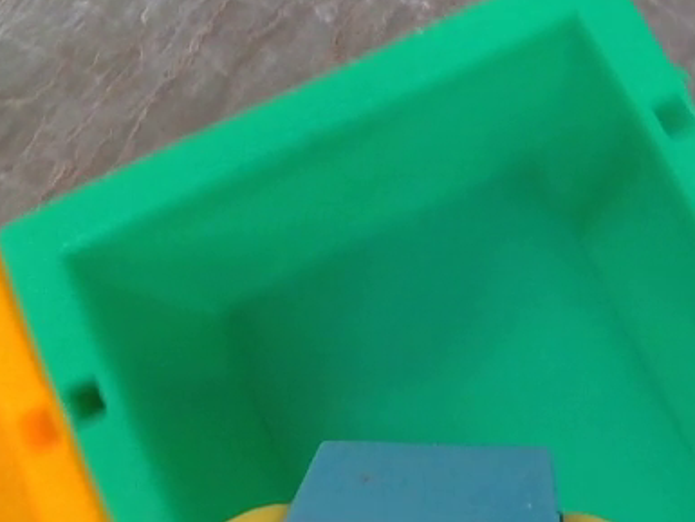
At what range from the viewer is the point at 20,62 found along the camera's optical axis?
0.229m

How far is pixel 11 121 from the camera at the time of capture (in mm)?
225

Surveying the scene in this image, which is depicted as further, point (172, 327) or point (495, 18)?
point (172, 327)

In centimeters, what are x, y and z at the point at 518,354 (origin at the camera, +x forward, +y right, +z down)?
(18.6, 4.6, 2.5)

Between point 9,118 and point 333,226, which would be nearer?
point 333,226

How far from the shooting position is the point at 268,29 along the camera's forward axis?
0.717 feet

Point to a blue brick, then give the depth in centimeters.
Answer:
(417, 521), 7.5 centimeters

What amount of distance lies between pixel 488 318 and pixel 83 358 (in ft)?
0.344

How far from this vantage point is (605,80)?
124mm

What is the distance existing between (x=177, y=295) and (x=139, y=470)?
53mm

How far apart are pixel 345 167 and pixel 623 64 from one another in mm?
55

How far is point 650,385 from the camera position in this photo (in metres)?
0.178

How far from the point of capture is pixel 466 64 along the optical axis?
0.410ft

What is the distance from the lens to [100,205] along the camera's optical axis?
12.9 centimetres

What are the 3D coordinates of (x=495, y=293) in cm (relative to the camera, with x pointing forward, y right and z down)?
(19.0, 4.1, 0.9)

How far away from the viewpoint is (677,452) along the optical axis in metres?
0.175

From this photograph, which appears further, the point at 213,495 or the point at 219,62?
the point at 219,62

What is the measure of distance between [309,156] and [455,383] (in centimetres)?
8.5
